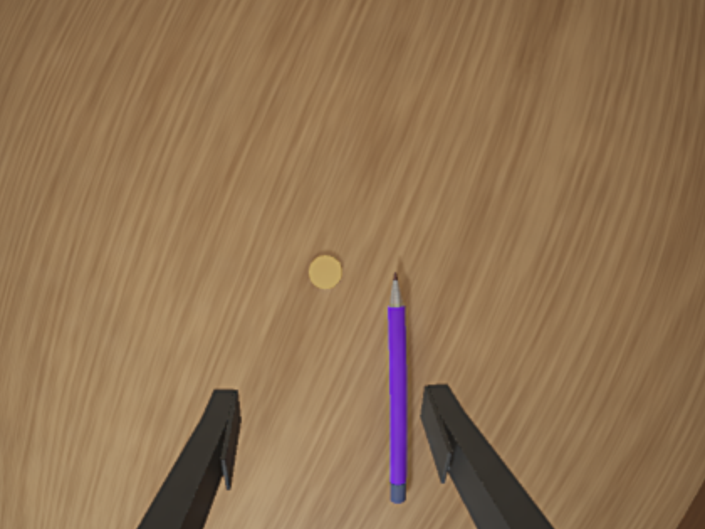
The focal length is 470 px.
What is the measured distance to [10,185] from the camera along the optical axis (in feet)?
1.08

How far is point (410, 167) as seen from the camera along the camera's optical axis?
280 millimetres

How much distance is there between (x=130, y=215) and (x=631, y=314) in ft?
1.12

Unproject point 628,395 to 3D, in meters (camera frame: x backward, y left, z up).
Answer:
(-0.257, -0.175, -0.082)

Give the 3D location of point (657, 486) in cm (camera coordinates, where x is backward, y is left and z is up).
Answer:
(-25.1, -20.8, -14.8)

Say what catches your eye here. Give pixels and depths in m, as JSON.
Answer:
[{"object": "pen", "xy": [396, 395], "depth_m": 0.269}, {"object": "coin", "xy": [326, 272], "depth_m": 0.284}]

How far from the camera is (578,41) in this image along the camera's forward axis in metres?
0.26

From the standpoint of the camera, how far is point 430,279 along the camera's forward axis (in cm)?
27.7

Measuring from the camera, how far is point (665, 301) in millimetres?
255

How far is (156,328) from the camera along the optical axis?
304 mm

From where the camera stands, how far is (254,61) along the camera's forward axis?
296 millimetres

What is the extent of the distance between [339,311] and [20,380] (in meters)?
0.28

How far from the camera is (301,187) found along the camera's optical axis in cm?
29.0
